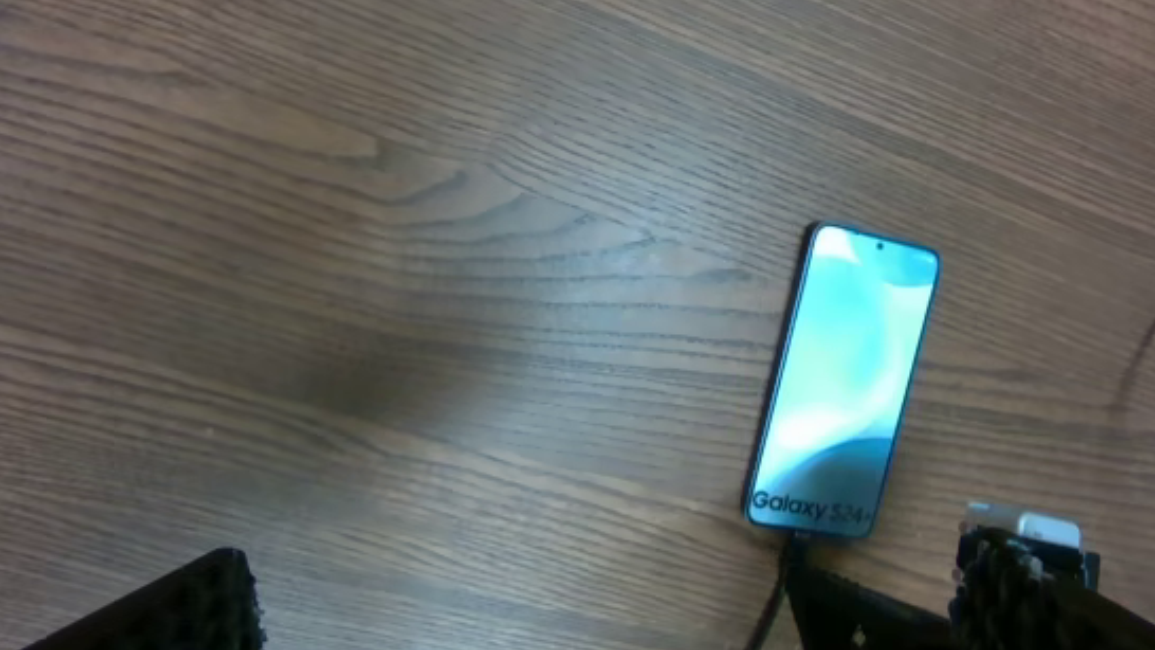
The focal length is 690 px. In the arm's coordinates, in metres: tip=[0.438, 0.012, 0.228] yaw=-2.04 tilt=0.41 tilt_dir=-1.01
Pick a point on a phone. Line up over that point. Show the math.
Phone: at (868, 278)
Where the gripper would land: (479, 364)
Gap right in the picture ~ 0.192 m
Gap up in the picture ~ 0.041 m
Picture right, in the arm's axes = (cos(yaw), sin(yaw)) = (cos(-2.04), sin(-2.04)) = (-0.452, -0.892)
Picture up, in the arm's axes = (-sin(yaw), cos(yaw)) = (0.892, -0.452)
Move = gap right * picture right + gap up * picture up = 0.192 * (-0.452, -0.892) + 0.041 * (0.892, -0.452) = (-0.050, -0.190) m
Goal = tip + move = (0.438, 0.012) + (-0.050, -0.190) = (0.388, -0.178) m
Length of the move = sqrt((-0.050)**2 + (-0.190)**2) = 0.196 m
Lined up before the move (within 0.02 m)? 0.196 >= 0.02, so no
